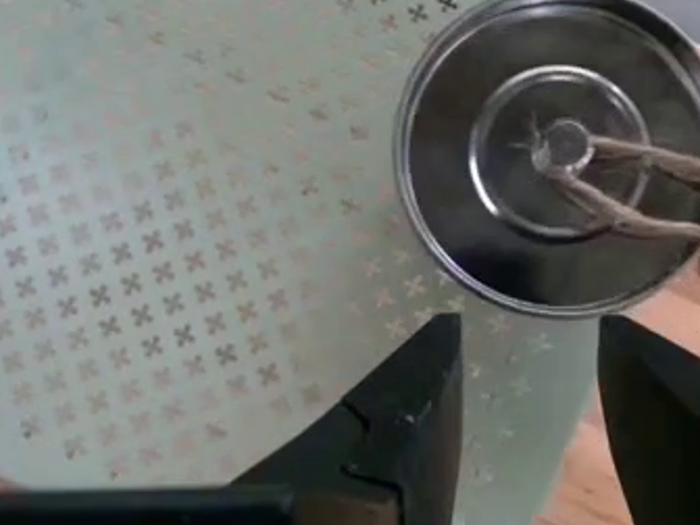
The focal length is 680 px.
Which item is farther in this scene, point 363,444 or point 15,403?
point 15,403

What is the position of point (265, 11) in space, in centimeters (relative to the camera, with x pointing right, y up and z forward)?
(-2.9, 9.0, 24.4)

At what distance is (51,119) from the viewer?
257mm

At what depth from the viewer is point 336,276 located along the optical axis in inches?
9.37

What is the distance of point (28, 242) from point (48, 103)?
4.9cm

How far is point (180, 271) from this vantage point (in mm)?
247

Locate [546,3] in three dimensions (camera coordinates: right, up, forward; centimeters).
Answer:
(4.4, 5.9, 14.5)

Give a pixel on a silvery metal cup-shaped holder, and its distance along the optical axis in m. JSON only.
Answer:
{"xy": [563, 144], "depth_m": 0.142}

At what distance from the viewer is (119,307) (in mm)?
250

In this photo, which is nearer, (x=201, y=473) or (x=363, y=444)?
(x=363, y=444)

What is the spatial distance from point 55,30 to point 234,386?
14.1 centimetres

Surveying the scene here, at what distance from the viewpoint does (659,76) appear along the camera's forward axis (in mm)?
140

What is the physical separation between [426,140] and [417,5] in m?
0.105

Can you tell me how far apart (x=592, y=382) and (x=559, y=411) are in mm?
15

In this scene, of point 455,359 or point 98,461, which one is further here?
point 98,461

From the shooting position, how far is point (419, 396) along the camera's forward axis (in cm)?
7.5

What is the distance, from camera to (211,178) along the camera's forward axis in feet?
0.810

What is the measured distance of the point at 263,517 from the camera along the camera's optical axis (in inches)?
1.42
